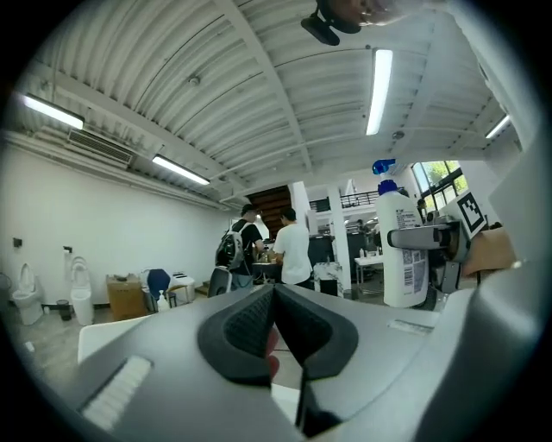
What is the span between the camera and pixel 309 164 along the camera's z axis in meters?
2.419

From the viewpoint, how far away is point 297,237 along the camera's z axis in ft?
4.654

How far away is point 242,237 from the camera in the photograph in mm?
1474

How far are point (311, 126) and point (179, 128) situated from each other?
6.574 feet

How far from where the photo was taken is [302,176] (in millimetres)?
2735

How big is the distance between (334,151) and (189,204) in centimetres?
400.8

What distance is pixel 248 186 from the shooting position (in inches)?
130.92

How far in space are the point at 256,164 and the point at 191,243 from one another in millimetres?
2851

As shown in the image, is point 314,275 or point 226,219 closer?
point 314,275

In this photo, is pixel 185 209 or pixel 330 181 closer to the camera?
pixel 330 181

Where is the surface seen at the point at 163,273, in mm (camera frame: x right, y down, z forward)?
(-2118, 1017, 1900)

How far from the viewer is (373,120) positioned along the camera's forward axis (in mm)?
1149

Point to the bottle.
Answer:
(401,254)

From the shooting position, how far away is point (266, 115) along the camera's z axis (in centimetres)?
152.0

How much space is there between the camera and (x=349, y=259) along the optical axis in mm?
2285

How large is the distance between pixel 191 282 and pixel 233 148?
2.965 meters

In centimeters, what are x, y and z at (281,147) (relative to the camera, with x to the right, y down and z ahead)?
(9.9, -131.3, 219.7)

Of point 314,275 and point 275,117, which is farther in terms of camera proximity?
point 314,275
